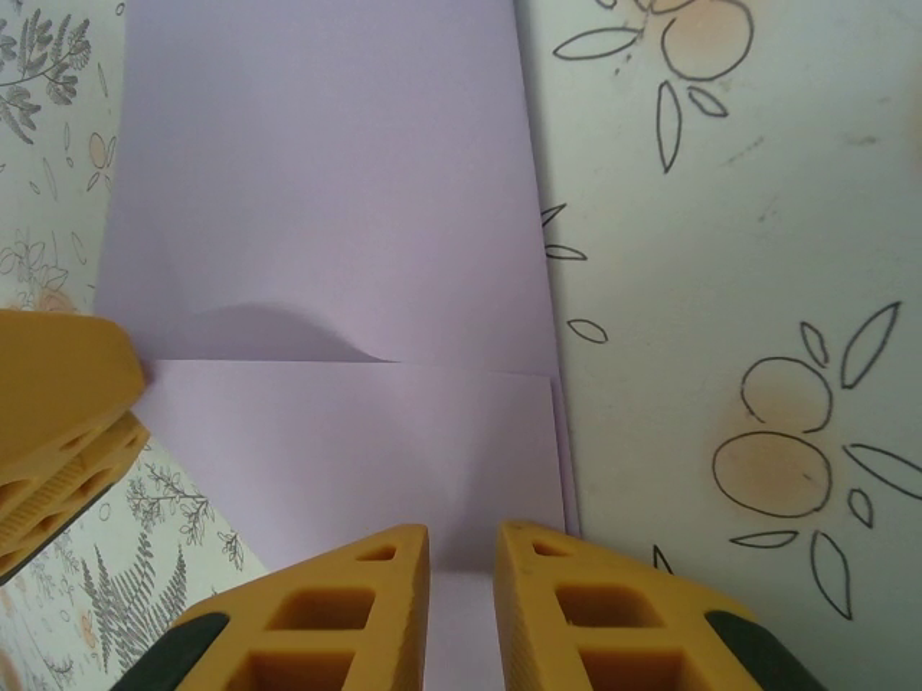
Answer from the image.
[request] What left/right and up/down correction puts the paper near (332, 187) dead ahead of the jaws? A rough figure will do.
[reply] Move 24 mm to the left and 52 mm up.
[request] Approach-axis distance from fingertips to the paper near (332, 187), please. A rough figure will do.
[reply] 35 mm from the fingertips.
